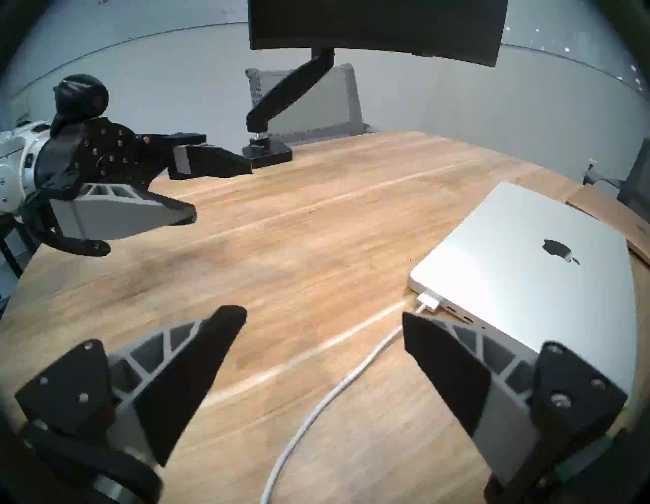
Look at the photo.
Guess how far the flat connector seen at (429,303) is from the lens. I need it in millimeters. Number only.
196
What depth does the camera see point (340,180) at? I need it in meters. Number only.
0.431
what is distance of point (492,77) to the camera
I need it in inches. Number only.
68.0
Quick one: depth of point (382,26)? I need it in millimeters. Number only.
383
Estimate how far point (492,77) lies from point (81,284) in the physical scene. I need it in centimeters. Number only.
268.5
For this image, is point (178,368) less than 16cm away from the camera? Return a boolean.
True
